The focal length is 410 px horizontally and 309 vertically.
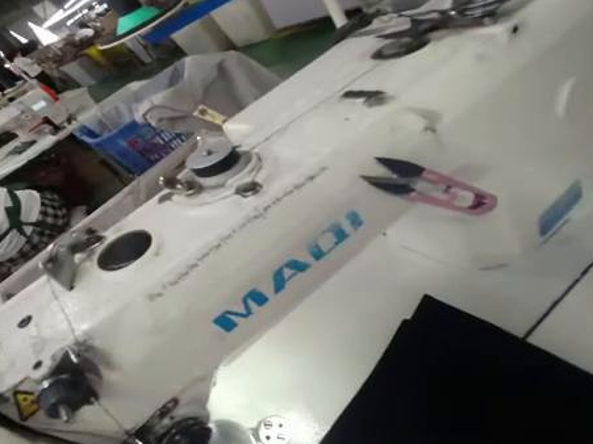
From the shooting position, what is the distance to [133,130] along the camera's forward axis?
4.201 feet

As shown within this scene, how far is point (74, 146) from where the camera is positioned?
1.712m

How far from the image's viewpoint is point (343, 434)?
30.7cm

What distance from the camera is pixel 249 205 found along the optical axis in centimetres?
18.0

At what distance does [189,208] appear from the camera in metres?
0.186

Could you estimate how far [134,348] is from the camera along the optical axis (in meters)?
0.163

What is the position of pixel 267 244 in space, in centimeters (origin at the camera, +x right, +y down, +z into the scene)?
(-1.4, 1.2, 18.4)

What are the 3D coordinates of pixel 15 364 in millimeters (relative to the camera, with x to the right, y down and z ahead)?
(-111, 76, 148)

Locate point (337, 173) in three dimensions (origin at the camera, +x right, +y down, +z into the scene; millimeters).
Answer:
(17, -30, 193)

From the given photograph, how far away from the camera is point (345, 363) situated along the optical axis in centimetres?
35.4

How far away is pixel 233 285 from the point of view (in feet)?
0.594

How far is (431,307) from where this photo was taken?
31.9cm
